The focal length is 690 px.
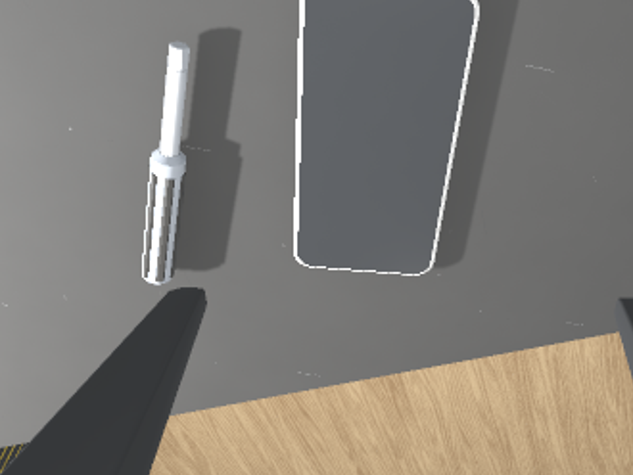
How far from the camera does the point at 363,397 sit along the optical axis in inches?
72.15

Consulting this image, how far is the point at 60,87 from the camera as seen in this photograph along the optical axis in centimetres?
32.7

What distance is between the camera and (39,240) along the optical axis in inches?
15.04

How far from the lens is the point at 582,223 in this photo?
0.34m

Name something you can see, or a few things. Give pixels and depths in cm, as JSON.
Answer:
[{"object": "phone", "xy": [376, 115], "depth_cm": 31.1}, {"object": "screwdriver", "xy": [165, 177], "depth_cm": 33.2}]

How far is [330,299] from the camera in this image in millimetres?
391
